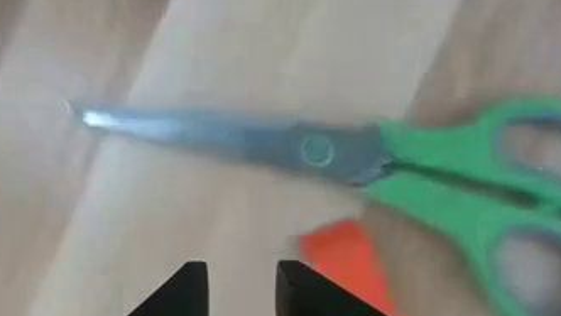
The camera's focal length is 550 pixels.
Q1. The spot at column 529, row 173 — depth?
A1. ~18.4 centimeters

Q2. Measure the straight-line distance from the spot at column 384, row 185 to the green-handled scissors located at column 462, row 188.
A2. ~2.6 centimeters

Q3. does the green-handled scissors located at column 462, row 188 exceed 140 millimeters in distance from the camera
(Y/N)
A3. Y

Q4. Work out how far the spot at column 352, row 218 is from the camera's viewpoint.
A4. ~18.3 centimeters

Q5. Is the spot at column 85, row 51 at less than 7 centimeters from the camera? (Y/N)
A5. N

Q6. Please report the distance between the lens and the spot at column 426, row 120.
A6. ~18.8 centimeters

